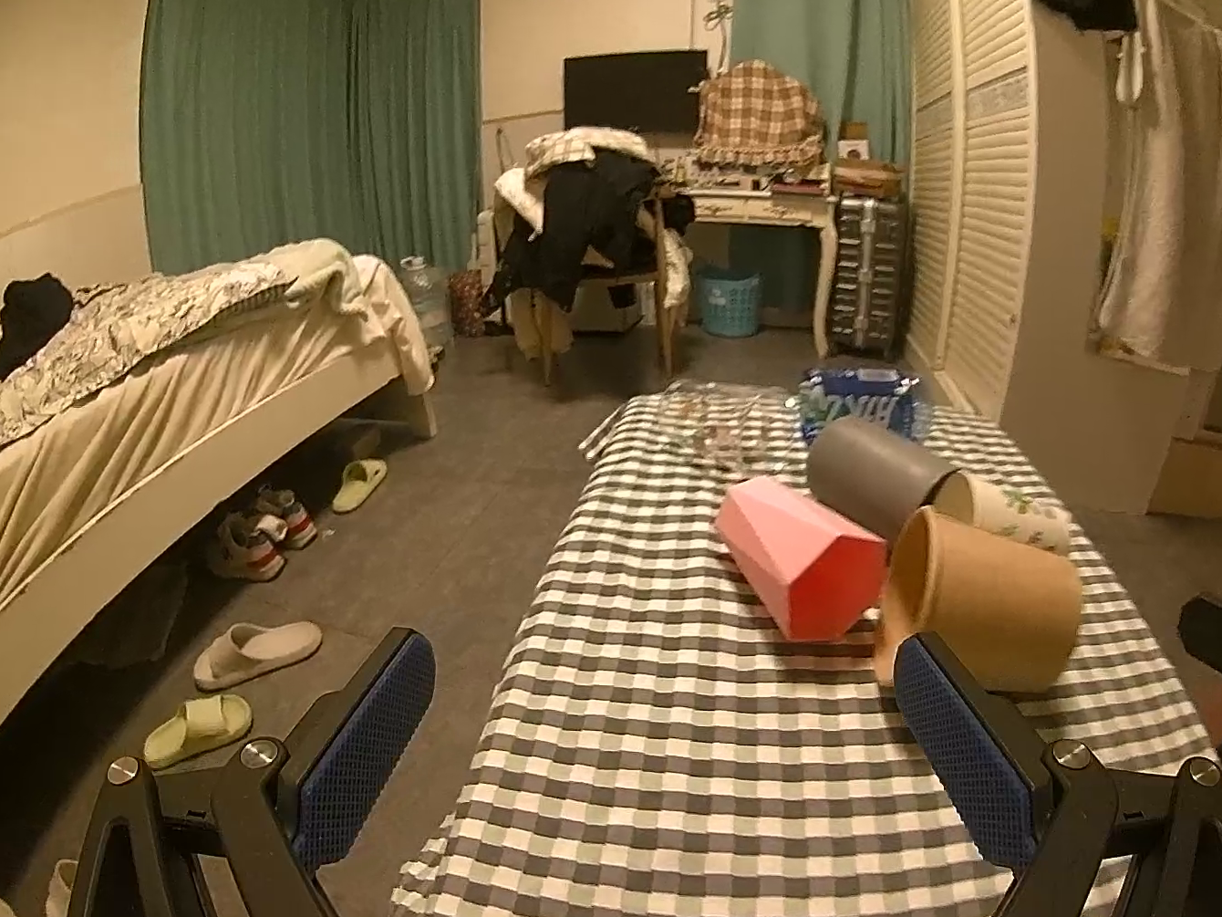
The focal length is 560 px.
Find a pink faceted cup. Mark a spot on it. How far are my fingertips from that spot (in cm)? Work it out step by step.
Where the fingertips would meet: pixel (661, 621), depth: about 13.1 cm
Pink faceted cup: pixel (798, 567), depth: about 26.2 cm
Ahead = object depth - fingertip depth = 26.2 - 13.1 = 13.1 cm
Right of the fingertips: about 6.5 cm
Down from the fingertips: about 1.0 cm
Total distance = sqrt(ahead^2 + right^2 + down^2) = sqrt(13.1^2 + 6.5^2 + 1.0^2) = 14.7 cm
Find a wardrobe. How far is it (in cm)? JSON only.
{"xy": [985, 171], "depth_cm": 135.9}
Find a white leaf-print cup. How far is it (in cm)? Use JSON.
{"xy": [1012, 504], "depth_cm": 28.6}
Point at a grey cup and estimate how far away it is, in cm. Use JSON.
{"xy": [875, 472], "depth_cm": 33.4}
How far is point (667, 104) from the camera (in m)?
2.327
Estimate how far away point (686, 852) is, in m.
0.185
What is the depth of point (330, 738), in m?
0.070
